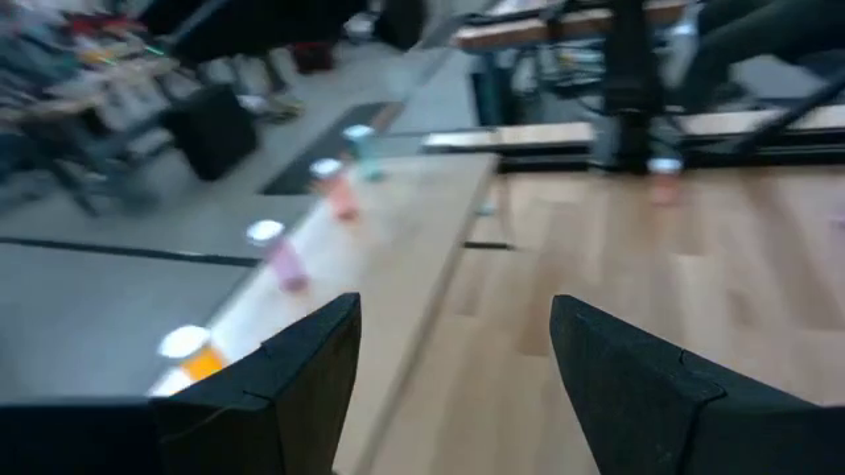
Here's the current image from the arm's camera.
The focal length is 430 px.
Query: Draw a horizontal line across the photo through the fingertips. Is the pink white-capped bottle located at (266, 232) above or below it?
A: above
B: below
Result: A: above
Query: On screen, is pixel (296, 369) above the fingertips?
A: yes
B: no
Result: B: no
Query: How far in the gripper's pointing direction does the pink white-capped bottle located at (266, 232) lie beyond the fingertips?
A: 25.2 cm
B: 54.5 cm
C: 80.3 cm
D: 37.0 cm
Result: A: 25.2 cm
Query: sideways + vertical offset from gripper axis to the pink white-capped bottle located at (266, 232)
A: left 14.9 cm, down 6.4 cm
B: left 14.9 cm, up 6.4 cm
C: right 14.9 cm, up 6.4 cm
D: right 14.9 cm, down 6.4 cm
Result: A: left 14.9 cm, down 6.4 cm
